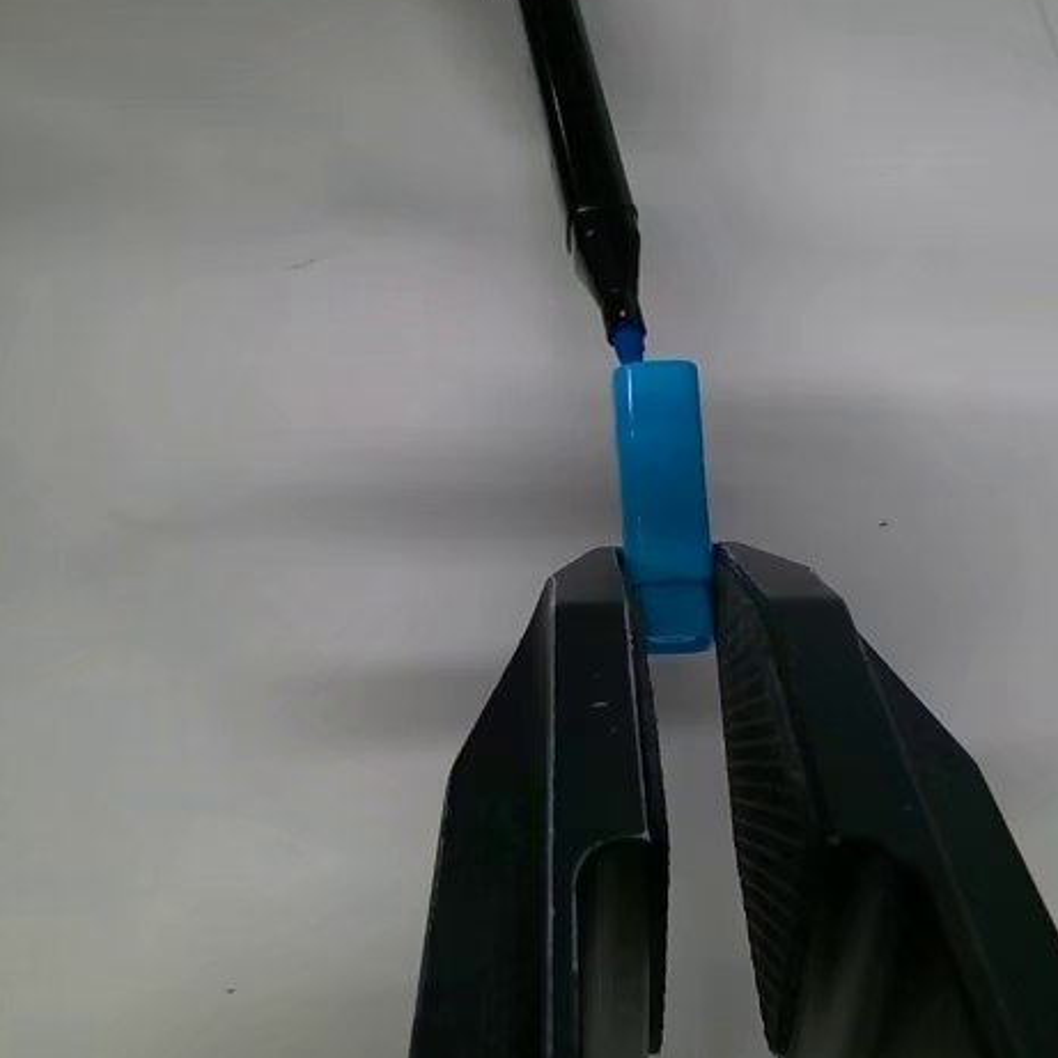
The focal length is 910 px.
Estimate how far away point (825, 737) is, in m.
0.065
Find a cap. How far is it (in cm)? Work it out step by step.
Pixel: (655, 496)
Endpoints: (655, 362), (675, 652)
Apparent size = √((675 - 655)² + (652 - 362)²) = 291 px
Real size ≈ 3.3 cm
Distance from the camera = focal length × real size / apparent size = 910 × 3.3 / 291 = 10.3 cm
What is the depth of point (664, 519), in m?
0.100
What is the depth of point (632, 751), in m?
0.065
